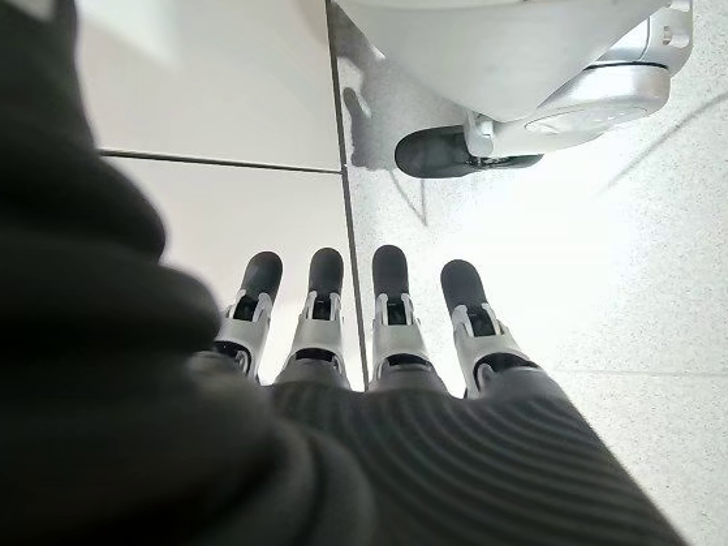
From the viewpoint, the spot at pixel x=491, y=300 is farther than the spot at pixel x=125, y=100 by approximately 37 cm.
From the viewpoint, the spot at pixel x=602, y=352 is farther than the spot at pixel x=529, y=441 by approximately 47 cm.
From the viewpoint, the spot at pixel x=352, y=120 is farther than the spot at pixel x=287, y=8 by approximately 19 cm.
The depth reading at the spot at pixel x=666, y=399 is 52 cm.
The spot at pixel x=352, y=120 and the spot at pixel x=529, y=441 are 55 cm apart.
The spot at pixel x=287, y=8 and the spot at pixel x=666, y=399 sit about 63 cm from each other.
